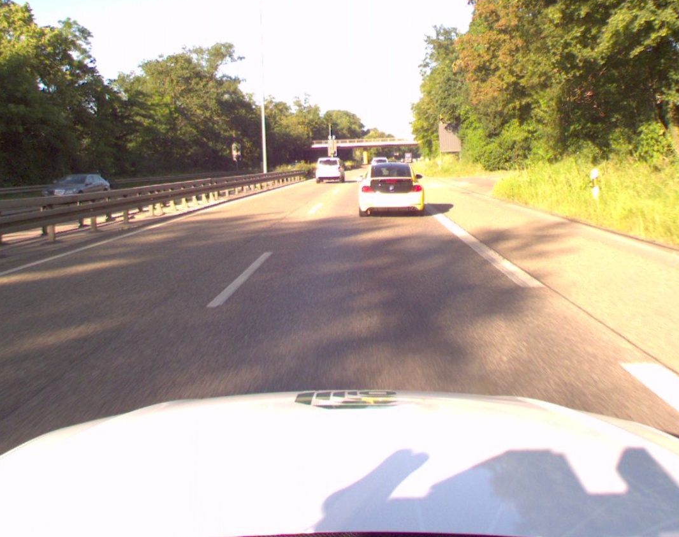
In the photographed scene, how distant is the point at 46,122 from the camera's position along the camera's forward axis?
38925 mm

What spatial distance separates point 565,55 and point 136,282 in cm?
1368

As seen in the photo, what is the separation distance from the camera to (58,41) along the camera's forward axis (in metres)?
42.9

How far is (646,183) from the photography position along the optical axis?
50.0 feet

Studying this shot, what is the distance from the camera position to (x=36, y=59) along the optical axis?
4394 cm

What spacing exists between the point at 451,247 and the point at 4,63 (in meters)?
39.6

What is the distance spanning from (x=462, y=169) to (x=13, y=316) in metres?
42.7

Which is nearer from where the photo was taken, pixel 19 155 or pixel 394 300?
pixel 394 300

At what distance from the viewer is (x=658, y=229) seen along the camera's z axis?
10.7m

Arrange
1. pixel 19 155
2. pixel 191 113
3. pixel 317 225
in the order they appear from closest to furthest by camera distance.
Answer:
pixel 317 225 < pixel 19 155 < pixel 191 113

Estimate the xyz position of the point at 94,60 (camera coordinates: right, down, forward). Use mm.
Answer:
(-21543, -17879, 51784)

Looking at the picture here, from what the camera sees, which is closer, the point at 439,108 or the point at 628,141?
the point at 628,141

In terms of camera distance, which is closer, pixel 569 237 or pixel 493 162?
pixel 569 237

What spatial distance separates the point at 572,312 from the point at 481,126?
42.4 m

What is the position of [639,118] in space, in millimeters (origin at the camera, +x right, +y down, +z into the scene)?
(9524, -4704, 19170)

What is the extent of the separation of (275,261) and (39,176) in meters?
38.5

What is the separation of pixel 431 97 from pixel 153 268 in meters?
55.6

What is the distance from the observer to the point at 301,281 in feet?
26.6

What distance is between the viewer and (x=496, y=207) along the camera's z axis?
19.7 metres

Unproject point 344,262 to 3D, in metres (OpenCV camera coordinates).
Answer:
(0.07, -0.12, 9.55)

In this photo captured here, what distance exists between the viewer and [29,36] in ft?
135

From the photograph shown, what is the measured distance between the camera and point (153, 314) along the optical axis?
256 inches

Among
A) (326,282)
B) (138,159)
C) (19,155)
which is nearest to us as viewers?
(326,282)
